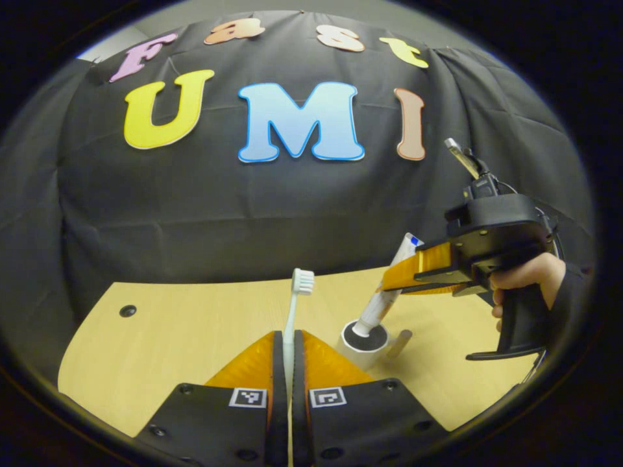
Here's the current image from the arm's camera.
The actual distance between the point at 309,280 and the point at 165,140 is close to 67.6 cm.
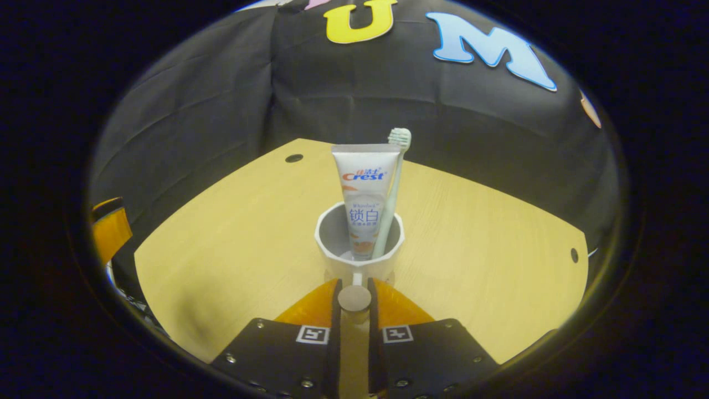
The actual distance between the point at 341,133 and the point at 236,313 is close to 67.6 cm.
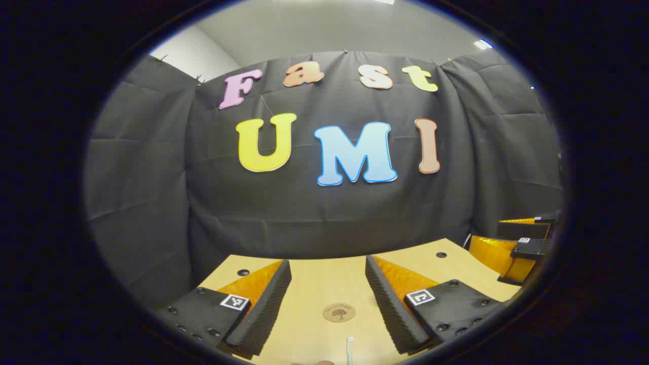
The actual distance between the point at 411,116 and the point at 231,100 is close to 101.4 cm.
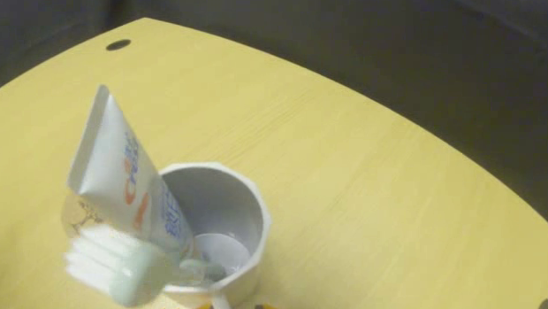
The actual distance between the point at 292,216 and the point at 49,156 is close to 28.7 cm.
